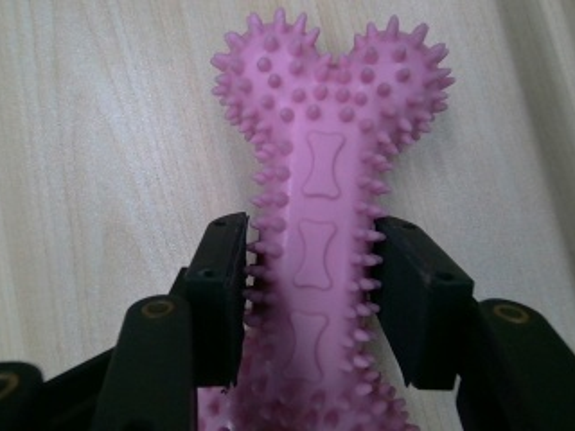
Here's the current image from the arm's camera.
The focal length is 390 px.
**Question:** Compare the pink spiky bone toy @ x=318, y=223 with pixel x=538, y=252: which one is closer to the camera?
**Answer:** The pink spiky bone toy @ x=318, y=223

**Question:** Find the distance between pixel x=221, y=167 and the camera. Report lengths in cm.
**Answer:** 11.9 cm

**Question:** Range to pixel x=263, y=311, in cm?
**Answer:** 7.7 cm

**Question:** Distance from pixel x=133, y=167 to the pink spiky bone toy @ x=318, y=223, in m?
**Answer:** 0.071 m

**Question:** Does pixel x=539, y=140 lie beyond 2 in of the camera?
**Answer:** Yes

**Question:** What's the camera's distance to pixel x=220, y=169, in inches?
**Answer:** 4.7 in

